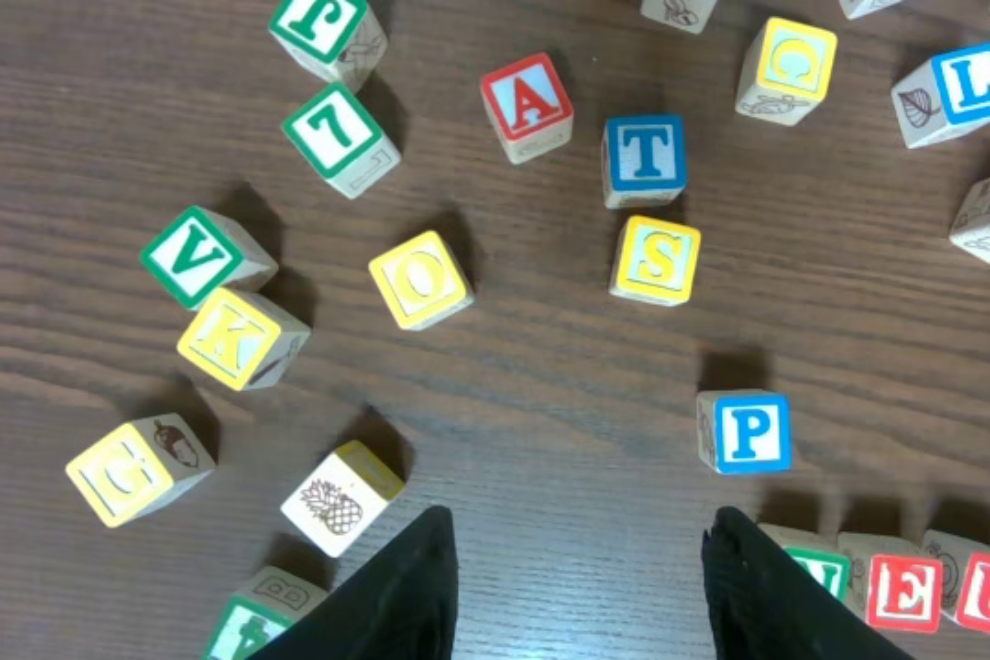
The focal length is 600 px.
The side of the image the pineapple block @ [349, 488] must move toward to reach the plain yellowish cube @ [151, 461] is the left.
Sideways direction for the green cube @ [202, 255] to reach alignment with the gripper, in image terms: right.
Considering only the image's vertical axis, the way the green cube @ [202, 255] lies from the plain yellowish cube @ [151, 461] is up.
